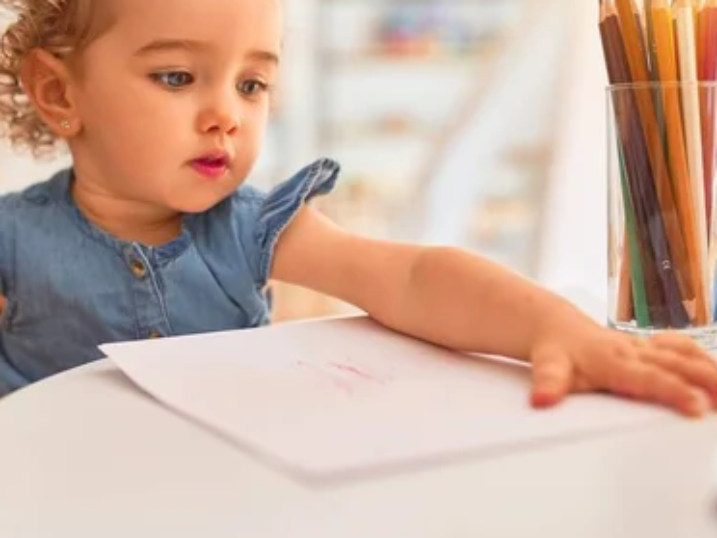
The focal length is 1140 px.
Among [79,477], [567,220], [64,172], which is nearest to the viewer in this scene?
[79,477]

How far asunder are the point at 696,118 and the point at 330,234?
0.26m

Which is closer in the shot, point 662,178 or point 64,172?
point 662,178

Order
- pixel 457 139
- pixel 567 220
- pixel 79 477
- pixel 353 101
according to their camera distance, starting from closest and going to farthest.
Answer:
pixel 79 477
pixel 567 220
pixel 457 139
pixel 353 101

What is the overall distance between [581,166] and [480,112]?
36 cm

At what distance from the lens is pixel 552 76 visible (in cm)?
212

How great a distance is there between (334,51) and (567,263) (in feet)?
13.0

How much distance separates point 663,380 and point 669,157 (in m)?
0.19

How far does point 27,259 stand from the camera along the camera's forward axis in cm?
81

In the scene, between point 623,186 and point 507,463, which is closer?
point 507,463

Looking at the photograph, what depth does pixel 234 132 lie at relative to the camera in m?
0.76

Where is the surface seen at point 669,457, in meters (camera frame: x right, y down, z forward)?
(0.12, 0.07, 0.45)

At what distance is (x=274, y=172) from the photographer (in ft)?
18.9

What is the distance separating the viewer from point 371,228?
489 cm

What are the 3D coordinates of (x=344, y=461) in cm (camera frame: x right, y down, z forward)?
(-1, 7, 42)

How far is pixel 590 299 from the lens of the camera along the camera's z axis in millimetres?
843

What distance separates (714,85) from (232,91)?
298 millimetres

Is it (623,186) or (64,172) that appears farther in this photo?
(64,172)

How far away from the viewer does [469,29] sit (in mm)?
5454

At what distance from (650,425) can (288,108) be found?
527cm

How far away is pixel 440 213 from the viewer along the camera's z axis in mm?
2214

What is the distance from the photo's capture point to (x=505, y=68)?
2124 millimetres

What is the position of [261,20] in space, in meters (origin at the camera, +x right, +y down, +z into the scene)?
(-0.06, -0.16, 0.75)
